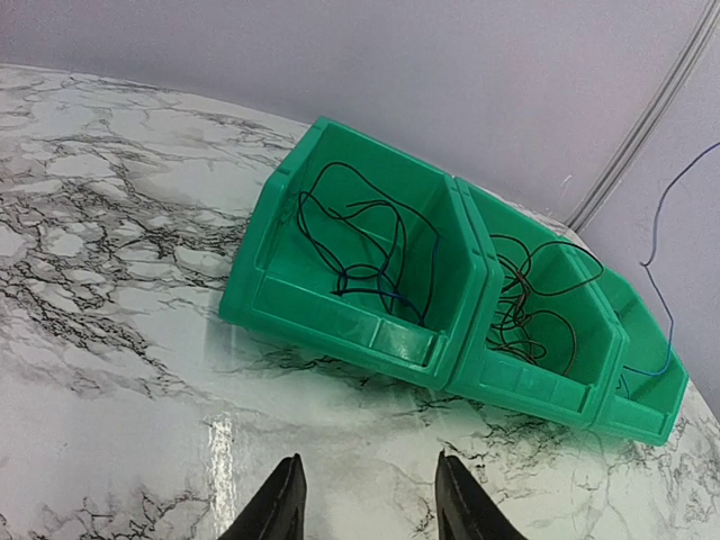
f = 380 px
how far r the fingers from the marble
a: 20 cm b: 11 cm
b
